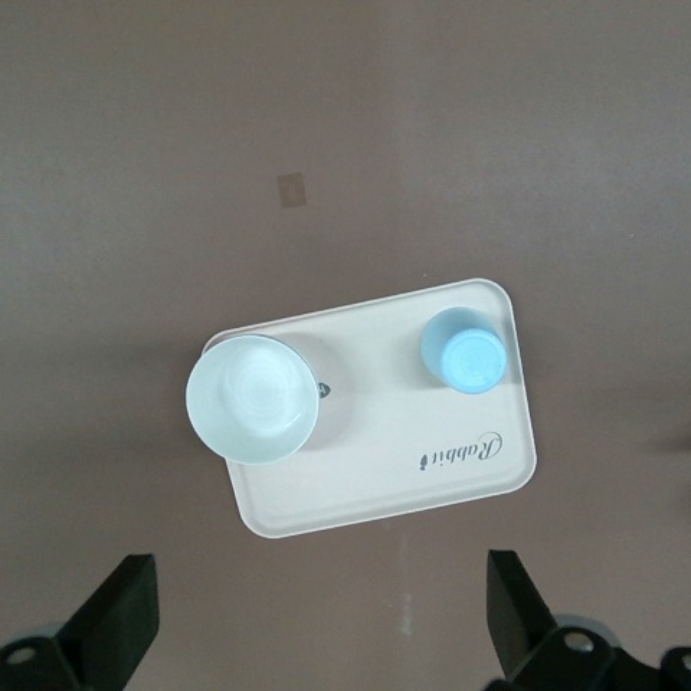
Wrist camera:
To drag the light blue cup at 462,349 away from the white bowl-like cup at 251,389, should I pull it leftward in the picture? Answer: no
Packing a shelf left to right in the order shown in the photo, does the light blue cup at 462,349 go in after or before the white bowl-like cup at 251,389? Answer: after
